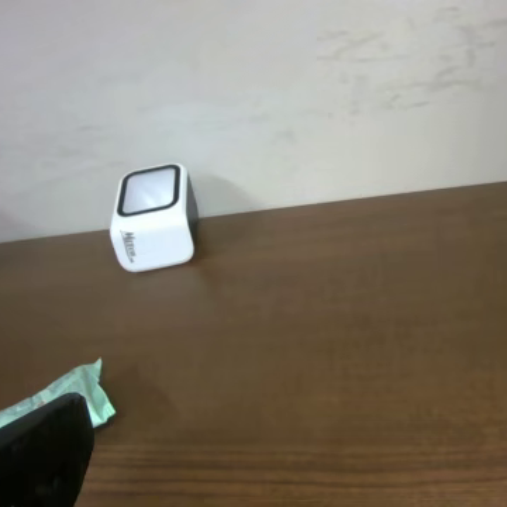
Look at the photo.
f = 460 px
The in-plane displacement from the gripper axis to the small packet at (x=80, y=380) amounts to 6.6 in to the left and 5.9 in down.
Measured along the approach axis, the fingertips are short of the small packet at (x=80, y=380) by 7.3 in.
